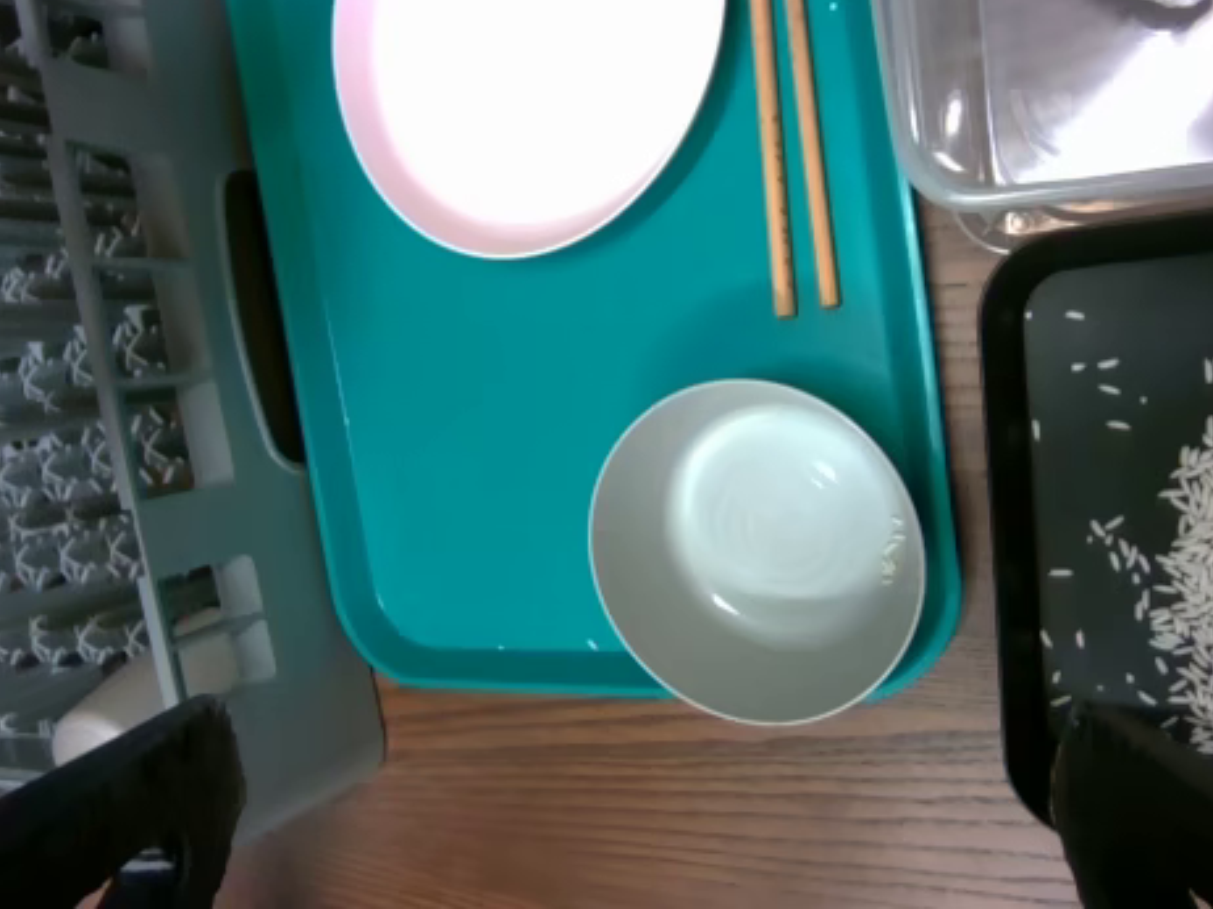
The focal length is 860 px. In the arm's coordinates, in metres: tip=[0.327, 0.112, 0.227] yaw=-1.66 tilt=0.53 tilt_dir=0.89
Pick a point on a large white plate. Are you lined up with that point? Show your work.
Large white plate: pixel (526, 69)
Going straight down, the gripper lands at: (928, 452)
Gap right in the image ≈ -0.170 m
Gap up in the image ≈ 0.147 m
Image right, in the arm's axes = (cos(yaw), sin(yaw)) = (cos(-1.66), sin(-1.66)) = (-0.089, -0.996)
Image up, in the arm's axes = (-sin(yaw), cos(yaw)) = (0.996, -0.089)
Move = gap right × image right + gap up × image up = -0.170 × (-0.089, -0.996) + 0.147 × (0.996, -0.089) = (0.162, 0.156) m
Target = tip + move = (0.327, 0.112) + (0.162, 0.156) = (0.489, 0.268) m
Distance to move = √(0.162² + 0.156²) = 0.225 m
Lined up (within 0.02 m)? 0.225 ≥ 0.02, so no
